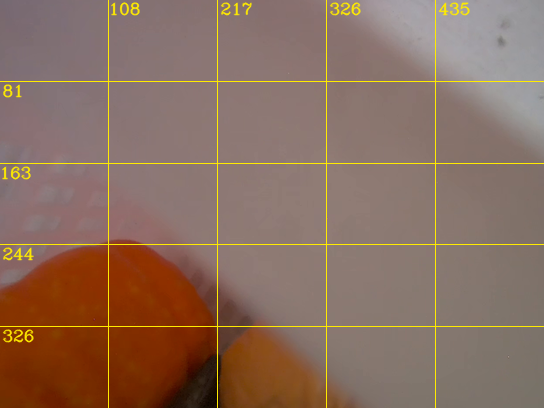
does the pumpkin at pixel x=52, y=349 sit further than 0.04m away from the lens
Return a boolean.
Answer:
true
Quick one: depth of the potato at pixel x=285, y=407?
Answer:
around 0.074m
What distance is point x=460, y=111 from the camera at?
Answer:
around 0.096m
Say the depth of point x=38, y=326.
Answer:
around 0.072m
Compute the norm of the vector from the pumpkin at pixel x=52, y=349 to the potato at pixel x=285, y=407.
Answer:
around 0.053m
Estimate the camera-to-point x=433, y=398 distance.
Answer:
around 0.068m
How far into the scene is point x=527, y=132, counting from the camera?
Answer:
around 0.089m
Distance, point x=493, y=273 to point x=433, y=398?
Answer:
around 0.053m
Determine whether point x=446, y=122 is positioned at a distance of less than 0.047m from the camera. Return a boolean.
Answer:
false
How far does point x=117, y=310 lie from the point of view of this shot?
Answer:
around 0.081m
